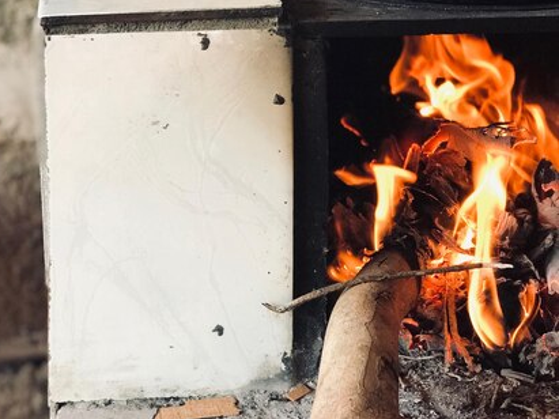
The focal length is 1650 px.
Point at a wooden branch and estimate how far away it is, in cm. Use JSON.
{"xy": [382, 280], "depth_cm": 138.9}
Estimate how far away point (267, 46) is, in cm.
136.1
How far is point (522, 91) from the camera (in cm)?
159.2
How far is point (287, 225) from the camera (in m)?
1.38
